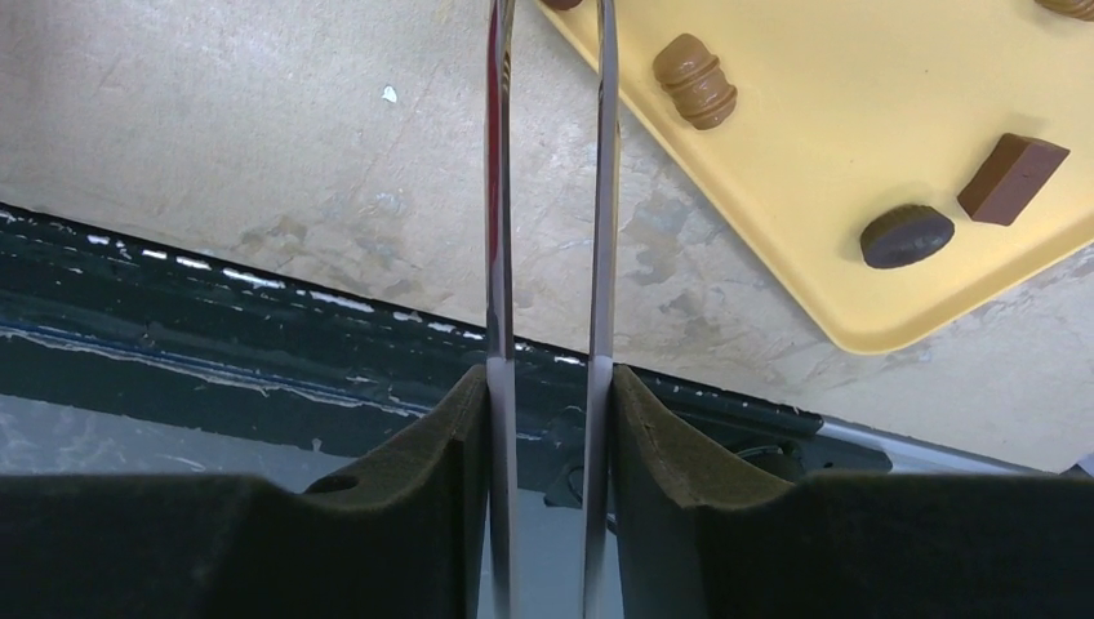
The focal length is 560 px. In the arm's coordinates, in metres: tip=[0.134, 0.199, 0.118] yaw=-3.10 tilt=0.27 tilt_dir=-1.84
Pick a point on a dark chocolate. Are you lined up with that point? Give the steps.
Dark chocolate: at (910, 232)
Going straight down, the gripper lands at: (531, 199)
Error right in the image ≈ 0.163 m
Error up in the image ≈ -0.012 m
Image right, in the arm's axes = (cos(yaw), sin(yaw)) = (cos(-3.10), sin(-3.10)) = (-0.999, -0.042)
Image up, in the arm's axes = (-sin(yaw), cos(yaw)) = (0.042, -0.999)
Move = error right × image right + error up × image up = 0.163 × (-0.999, -0.042) + (-0.012) × (0.042, -0.999) = (-0.163, 0.005) m
Goal = tip + move = (0.134, 0.199) + (-0.163, 0.005) = (-0.029, 0.204) m
Distance to move = √((-0.163)² + 0.005²) = 0.163 m
Lined up (within 0.02 m)? 0.163 ≥ 0.02, so no
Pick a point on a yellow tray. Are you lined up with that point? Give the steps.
Yellow tray: at (886, 87)
Going straight down, the gripper lands at: (531, 199)
Error right in the image ≈ 0.140 m
Error up in the image ≈ 0.045 m
Image right, in the arm's axes = (cos(yaw), sin(yaw)) = (cos(-3.10), sin(-3.10)) = (-0.999, -0.042)
Image up, in the arm's axes = (-sin(yaw), cos(yaw)) = (0.042, -0.999)
Move = error right × image right + error up × image up = 0.140 × (-0.999, -0.042) + 0.045 × (0.042, -0.999) = (-0.138, -0.051) m
Goal = tip + move = (0.134, 0.199) + (-0.138, -0.051) = (-0.004, 0.148) m
Distance to move = √((-0.138)² + (-0.051)²) = 0.147 m
Lined up (within 0.02 m)? 0.147 ≥ 0.02, so no
